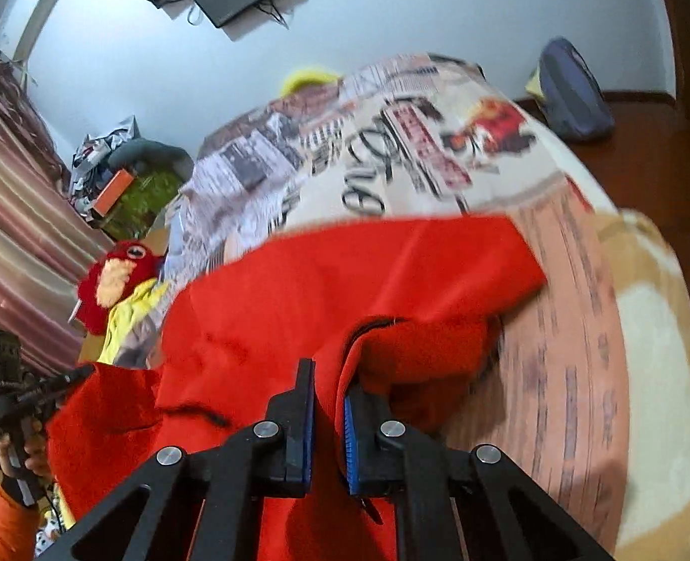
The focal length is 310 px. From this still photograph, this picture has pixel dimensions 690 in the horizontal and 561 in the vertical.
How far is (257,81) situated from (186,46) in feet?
1.41

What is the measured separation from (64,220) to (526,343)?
7.186 ft

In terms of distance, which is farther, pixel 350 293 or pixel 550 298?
pixel 350 293

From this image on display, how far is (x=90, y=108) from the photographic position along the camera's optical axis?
4.011 ft

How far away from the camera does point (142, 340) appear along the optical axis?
0.49 m

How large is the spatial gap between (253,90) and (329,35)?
472mm

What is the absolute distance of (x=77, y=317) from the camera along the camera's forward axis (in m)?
0.92

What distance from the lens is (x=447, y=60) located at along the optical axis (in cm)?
57.2

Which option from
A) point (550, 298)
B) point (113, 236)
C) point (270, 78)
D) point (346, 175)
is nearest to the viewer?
point (550, 298)

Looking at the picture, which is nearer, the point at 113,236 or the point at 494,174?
the point at 494,174

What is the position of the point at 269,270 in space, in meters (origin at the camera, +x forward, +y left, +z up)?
(0.338, 0.085, 0.011)

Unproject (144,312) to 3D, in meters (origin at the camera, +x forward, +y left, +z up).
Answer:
(0.541, 0.414, -0.063)

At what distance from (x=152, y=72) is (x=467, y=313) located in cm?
182.0

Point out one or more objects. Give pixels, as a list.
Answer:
- black zipper (362,332)

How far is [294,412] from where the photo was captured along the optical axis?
0.09m

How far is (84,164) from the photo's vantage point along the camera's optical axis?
1.23m

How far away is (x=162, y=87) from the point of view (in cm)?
120.4

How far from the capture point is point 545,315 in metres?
0.21
